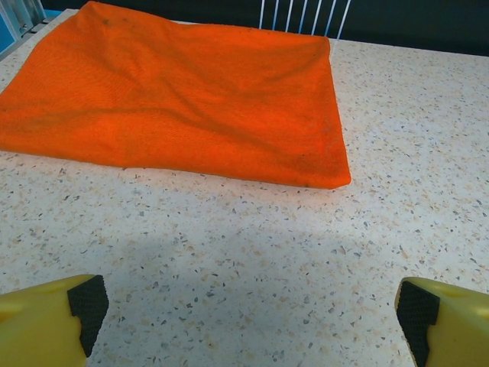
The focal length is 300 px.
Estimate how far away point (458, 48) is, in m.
0.418
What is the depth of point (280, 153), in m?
0.218
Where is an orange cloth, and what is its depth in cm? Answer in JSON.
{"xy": [124, 87], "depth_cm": 25.5}
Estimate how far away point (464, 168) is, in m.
0.247
